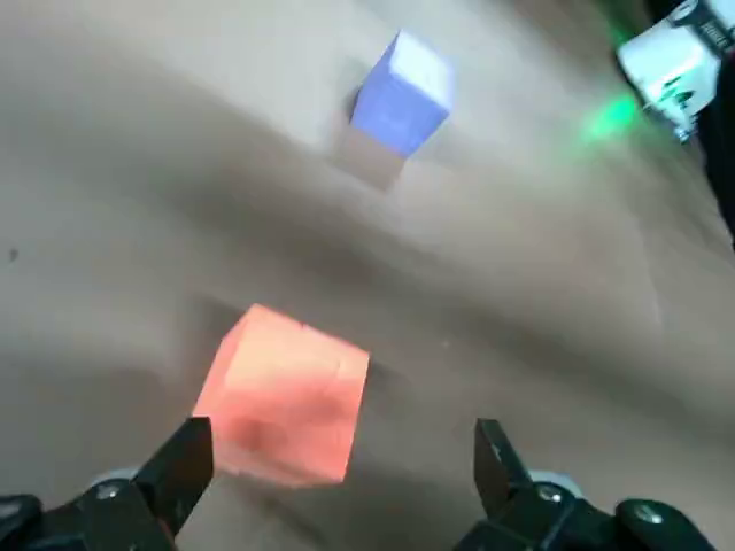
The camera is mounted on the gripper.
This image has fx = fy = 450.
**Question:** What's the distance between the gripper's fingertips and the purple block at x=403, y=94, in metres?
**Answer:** It measures 0.263 m.

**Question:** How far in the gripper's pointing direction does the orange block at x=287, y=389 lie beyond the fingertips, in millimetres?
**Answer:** It's 35 mm.

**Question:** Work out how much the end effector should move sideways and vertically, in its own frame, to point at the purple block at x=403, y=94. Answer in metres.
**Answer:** It's 0.030 m to the right and 0.167 m up.

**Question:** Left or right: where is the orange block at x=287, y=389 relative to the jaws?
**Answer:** My answer: left.

